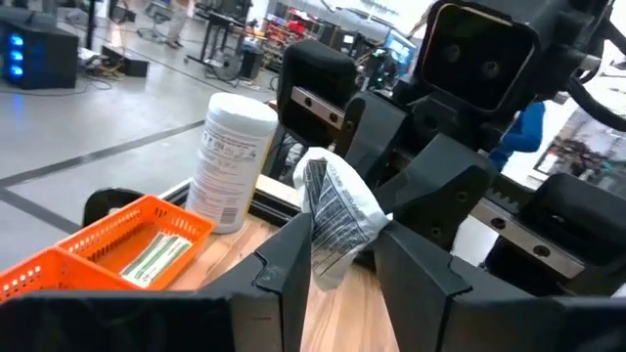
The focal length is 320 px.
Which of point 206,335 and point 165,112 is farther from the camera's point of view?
point 165,112

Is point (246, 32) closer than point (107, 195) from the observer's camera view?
No

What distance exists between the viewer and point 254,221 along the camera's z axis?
0.62m

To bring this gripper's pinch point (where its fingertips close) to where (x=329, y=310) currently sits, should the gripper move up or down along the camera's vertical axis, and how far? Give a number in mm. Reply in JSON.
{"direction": "down", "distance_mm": 178}

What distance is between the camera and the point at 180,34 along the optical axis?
527.0cm

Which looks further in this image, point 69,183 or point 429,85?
point 69,183

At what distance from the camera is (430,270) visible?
0.220ft

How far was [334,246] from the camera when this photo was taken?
10.4 centimetres

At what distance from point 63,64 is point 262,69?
2.64 meters

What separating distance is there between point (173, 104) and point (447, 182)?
420.8 cm

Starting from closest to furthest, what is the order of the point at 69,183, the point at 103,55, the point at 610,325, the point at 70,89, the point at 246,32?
the point at 610,325 → the point at 69,183 → the point at 70,89 → the point at 103,55 → the point at 246,32

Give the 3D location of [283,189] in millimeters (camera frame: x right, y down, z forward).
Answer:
(-77, 23, 771)

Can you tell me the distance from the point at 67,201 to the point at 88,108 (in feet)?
5.17

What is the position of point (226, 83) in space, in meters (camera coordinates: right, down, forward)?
(-1.398, -1.518, 4.997)

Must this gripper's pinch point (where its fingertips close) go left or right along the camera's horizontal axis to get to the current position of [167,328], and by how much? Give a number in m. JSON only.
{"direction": "left", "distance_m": 0.026}

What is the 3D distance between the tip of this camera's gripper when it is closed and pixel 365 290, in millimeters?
477

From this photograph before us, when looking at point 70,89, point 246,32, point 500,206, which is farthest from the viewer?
point 246,32

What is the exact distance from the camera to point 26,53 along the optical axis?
2.66 m

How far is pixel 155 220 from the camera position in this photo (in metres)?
0.47

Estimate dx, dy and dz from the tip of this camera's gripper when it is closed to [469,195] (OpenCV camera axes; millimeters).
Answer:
(57, -12, 27)

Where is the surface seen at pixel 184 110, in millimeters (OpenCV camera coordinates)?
(-1554, -817, 3760)

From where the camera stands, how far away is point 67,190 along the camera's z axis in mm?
1847

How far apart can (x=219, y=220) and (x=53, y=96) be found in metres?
3.37

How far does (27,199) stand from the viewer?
166.5cm

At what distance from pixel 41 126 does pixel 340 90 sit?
3023mm

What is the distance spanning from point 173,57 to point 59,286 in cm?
568.7

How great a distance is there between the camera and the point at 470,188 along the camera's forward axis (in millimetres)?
136
